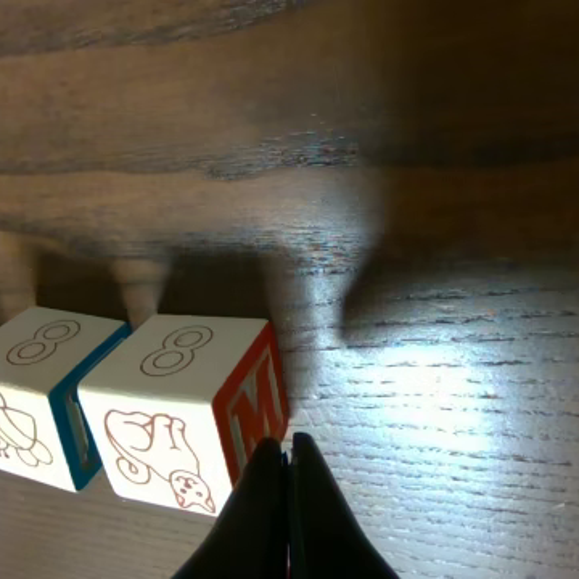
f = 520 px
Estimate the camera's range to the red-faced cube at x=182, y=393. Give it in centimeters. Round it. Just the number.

9

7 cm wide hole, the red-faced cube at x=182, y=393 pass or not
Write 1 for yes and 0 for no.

1

